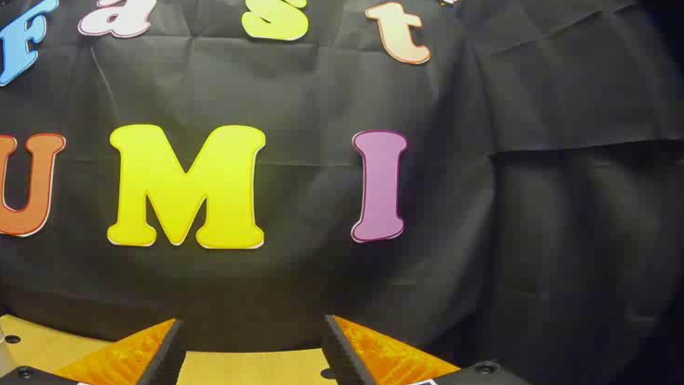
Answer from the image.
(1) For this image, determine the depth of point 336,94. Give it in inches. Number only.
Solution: 29.0
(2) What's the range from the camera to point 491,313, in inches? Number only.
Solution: 31.0
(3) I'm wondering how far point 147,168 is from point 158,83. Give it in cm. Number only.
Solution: 25.2
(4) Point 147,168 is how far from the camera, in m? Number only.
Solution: 0.551
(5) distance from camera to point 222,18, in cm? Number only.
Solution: 66.6
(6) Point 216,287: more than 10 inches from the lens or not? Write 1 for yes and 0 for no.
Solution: 1
